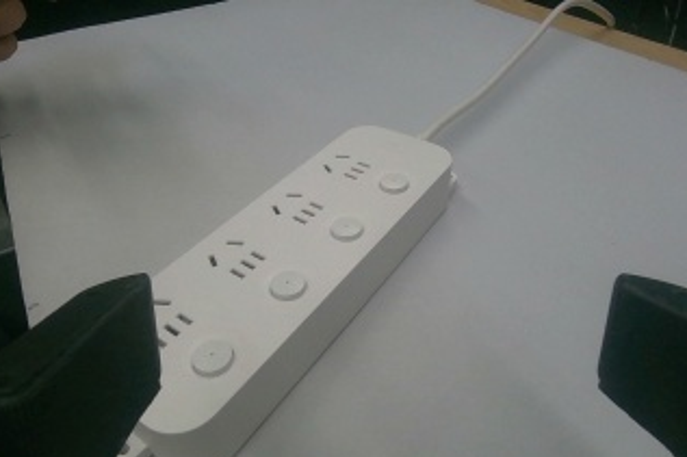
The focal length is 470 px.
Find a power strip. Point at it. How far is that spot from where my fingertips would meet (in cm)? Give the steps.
Where the fingertips would meet: at (361, 287), depth ~ 11.2 cm
Power strip: at (263, 293), depth ~ 18.7 cm
Forward = object depth - fingertip depth = 18.7 - 11.2 = 7.5 cm
Right of the fingertips ~ -3.3 cm
Down from the fingertips ~ 0.7 cm
Total distance = sqrt(forward**2 + right**2 + down**2) = sqrt(7.5**2 + (-3.3)**2 + 0.7**2) = 8.2 cm
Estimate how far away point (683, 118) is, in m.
0.337
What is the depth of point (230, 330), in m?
0.175
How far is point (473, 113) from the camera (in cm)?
35.0
